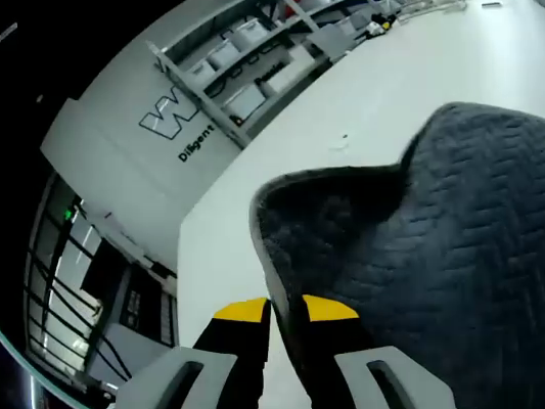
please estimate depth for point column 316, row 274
16 centimeters
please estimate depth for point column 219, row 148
246 centimeters
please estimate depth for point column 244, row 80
235 centimeters
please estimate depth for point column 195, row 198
246 centimeters
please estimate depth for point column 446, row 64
27 centimeters
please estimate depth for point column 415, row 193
17 centimeters
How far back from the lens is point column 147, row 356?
134 centimeters
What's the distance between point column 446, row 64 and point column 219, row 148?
243 centimeters
